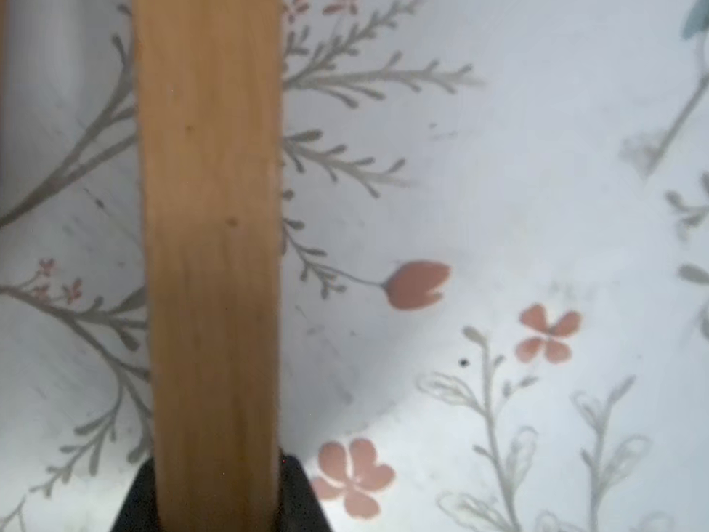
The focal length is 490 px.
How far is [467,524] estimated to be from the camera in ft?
0.379

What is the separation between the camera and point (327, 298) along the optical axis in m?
0.096

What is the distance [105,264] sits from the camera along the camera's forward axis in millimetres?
85

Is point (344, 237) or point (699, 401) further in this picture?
point (699, 401)

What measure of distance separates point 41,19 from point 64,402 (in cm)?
6.9

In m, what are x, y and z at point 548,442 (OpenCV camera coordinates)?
(0.035, 0.031, 0.113)

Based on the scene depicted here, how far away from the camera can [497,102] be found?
92mm

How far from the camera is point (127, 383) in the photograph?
0.092 m

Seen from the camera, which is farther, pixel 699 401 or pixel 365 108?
pixel 699 401

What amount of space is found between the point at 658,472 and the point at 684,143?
60 millimetres

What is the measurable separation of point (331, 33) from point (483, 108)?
0.029m

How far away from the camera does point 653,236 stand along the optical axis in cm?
10.5

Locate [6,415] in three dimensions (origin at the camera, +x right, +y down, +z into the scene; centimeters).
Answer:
(-7.0, 2.9, 8.8)

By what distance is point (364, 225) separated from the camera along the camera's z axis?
3.67 inches

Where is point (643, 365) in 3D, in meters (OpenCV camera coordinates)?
(0.052, 0.016, 0.112)

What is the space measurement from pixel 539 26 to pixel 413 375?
62 millimetres

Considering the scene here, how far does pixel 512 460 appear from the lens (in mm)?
113

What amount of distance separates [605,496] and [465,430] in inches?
1.23

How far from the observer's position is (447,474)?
4.37 inches

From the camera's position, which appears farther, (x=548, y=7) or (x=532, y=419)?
(x=532, y=419)

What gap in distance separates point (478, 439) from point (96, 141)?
9.2 centimetres
